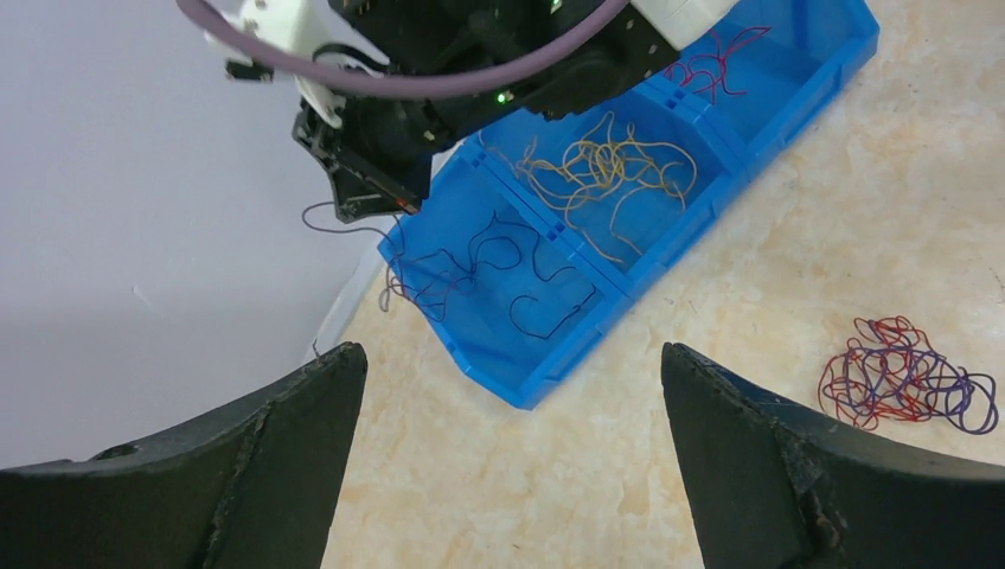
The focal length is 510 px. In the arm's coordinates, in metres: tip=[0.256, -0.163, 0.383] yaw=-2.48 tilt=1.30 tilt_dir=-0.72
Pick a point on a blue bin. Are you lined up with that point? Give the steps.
Blue bin: pixel (522, 307)
Spot straight below the gripper: (747, 439)
Gap right in the picture ≈ -0.216 m
Gap up in the picture ≈ 0.153 m
Picture right, in the arm's axes = (cos(yaw), sin(yaw)) = (cos(-2.48), sin(-2.48)) = (-0.789, -0.614)
Picture up, in the arm's axes = (-sin(yaw), cos(yaw)) = (0.614, -0.789)
Move = gap right × picture right + gap up × picture up = -0.216 × (-0.789, -0.614) + 0.153 × (0.614, -0.789) = (0.264, 0.012) m
Target = tip + move = (0.256, -0.163) + (0.264, 0.012) = (0.520, -0.151) m
Distance to move = √(0.264² + 0.012²) = 0.264 m
Lined up (within 0.02 m)? 0.264 ≥ 0.02, so no
